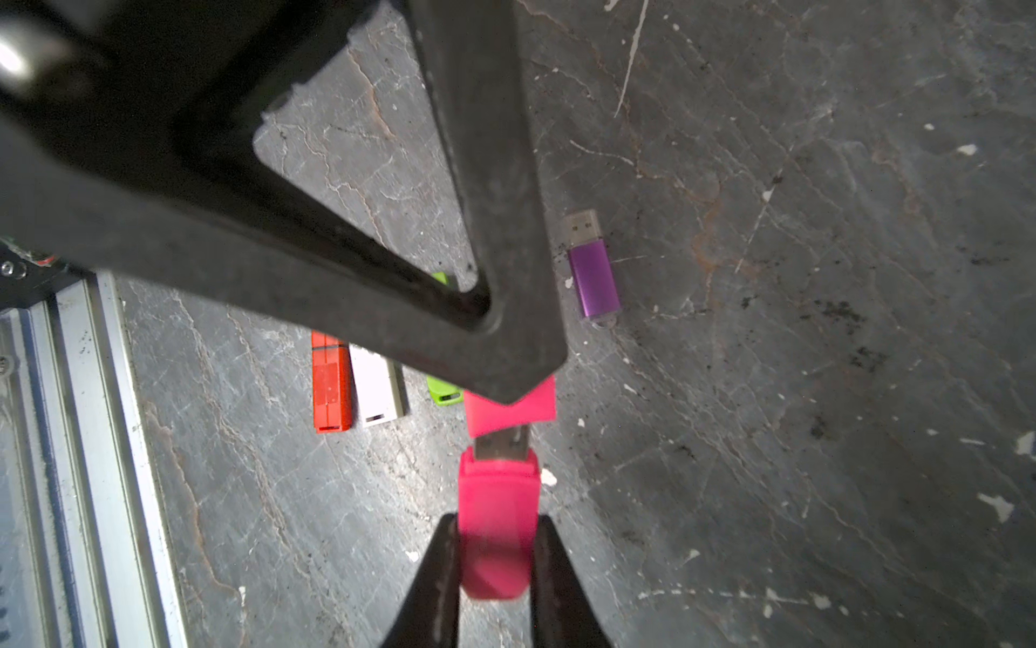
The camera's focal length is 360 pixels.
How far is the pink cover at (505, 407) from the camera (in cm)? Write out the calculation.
Physical span: about 1.8 cm
Edges: (466, 415), (555, 398)
Span in the image = sqrt((555 - 466)^2 + (415 - 398)^2) = 91 px
Distance from the camera = focal length * physical span / span in the image = 360 * 1.8 / 91 = 7.1 cm
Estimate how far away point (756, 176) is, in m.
0.167
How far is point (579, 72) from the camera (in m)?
0.185
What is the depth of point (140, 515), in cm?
19.5
